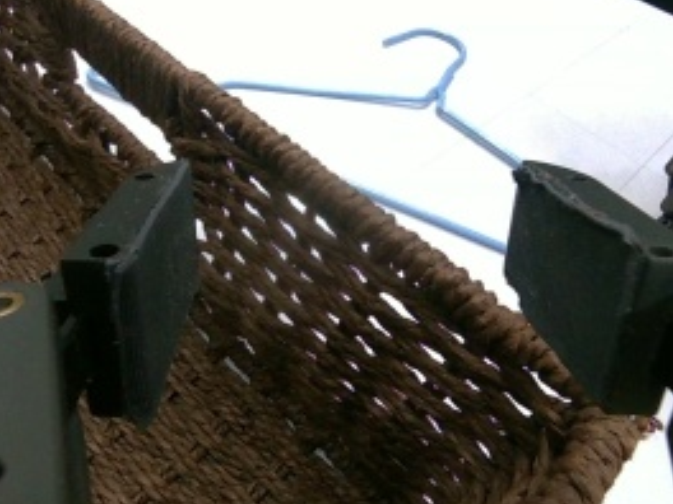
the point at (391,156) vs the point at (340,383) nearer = point at (340,383)
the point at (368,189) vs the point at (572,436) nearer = point at (572,436)
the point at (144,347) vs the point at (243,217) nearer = point at (144,347)
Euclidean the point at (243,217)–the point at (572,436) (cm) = 11.3
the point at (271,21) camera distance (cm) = 40.7
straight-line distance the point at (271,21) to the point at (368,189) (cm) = 17.7
